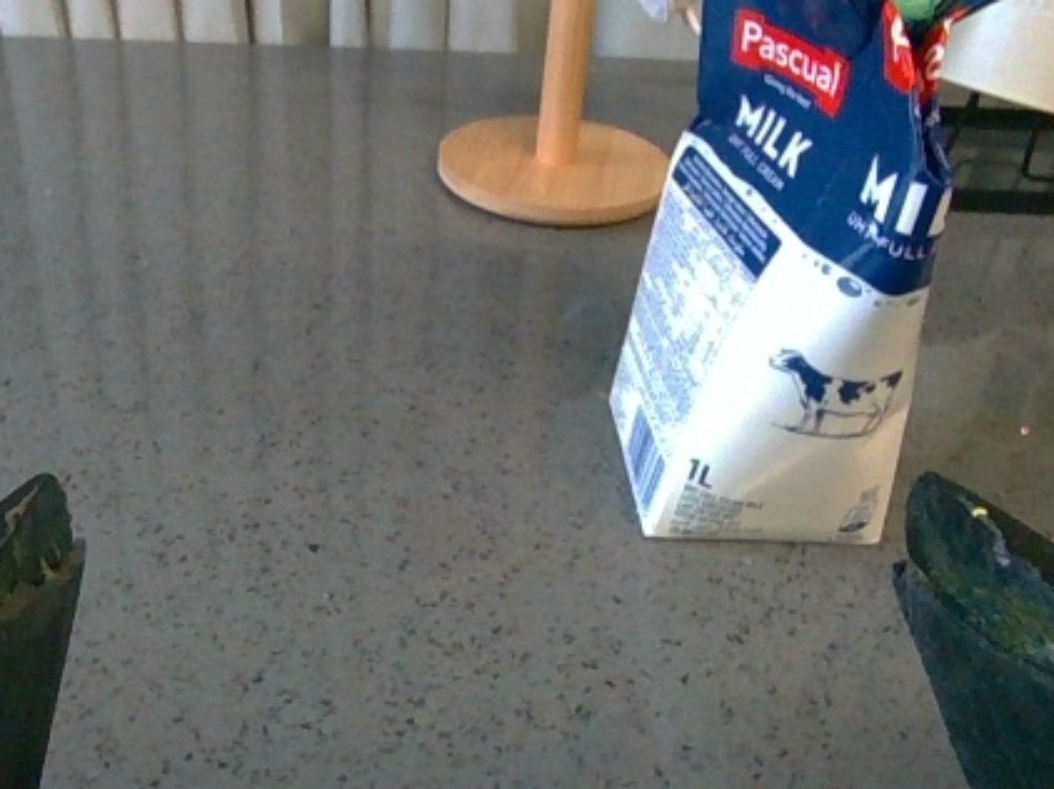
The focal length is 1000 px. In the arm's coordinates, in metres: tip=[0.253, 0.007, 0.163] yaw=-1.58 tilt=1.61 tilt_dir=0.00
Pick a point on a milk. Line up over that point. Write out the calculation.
Milk: pixel (805, 191)
Spot straight below the gripper: below the image
Gap right in the image ≈ 0.100 m
Gap up in the image ≈ 0.154 m
Image right, in the arm's axes = (cos(yaw), sin(yaw)) = (cos(-1.58), sin(-1.58)) = (-0.009, -1.000)
Image up, in the arm's axes = (-sin(yaw), cos(yaw)) = (1.000, -0.009)
Move = gap right × image right + gap up × image up = 0.100 × (-0.009, -1.000) + 0.154 × (1.000, -0.009) = (0.153, -0.101) m
Target = tip + move = (0.253, 0.007) + (0.153, -0.101) = (0.406, -0.094) m
Length of the move = √(0.153² + (-0.101)²) = 0.183 m
Lined up to begin with (within 0.02 m)? 0.183 ≥ 0.02, so no
